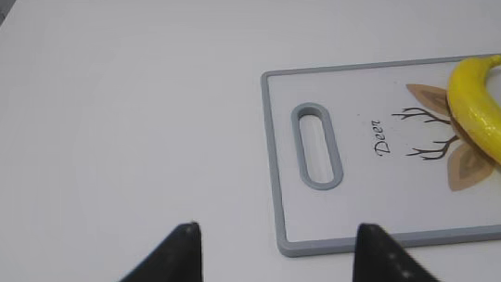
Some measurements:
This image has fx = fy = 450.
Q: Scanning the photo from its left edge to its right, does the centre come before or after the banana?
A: before
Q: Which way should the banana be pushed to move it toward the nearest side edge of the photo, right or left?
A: right
